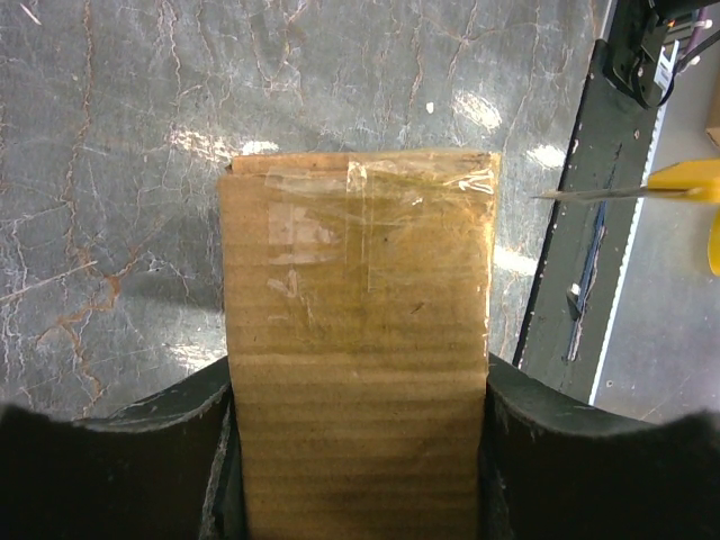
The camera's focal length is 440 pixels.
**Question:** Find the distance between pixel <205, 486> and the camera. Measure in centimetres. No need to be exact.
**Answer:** about 7 cm

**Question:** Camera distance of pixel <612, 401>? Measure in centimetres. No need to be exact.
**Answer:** about 45 cm

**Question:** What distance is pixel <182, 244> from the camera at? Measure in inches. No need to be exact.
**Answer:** about 9 in

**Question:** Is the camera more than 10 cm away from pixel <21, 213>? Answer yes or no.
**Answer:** yes

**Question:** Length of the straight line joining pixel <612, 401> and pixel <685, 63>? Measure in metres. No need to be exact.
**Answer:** about 0.36 m

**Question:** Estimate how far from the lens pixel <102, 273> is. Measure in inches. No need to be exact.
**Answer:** about 8 in

